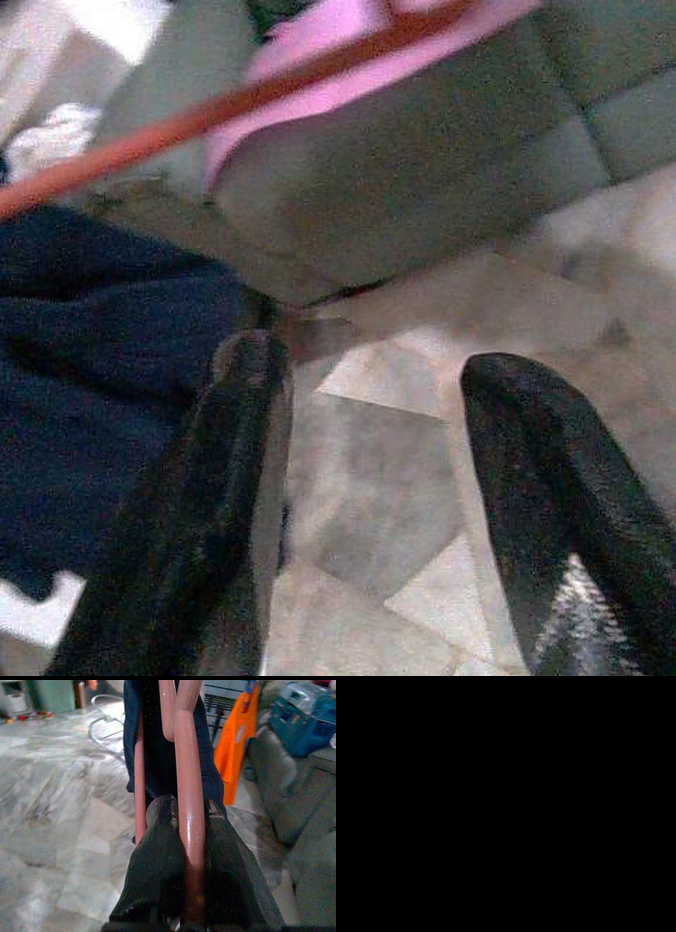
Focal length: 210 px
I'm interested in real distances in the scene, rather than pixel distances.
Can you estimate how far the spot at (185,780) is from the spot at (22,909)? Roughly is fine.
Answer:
About 37 inches
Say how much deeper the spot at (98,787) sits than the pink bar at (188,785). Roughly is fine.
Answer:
About 49 inches
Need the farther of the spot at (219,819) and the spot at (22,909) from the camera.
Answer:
The spot at (22,909)
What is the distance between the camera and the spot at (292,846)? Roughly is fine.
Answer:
About 41 inches
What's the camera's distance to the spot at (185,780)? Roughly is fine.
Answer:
About 3 inches
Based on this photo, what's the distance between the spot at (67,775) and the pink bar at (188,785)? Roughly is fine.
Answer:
About 58 inches
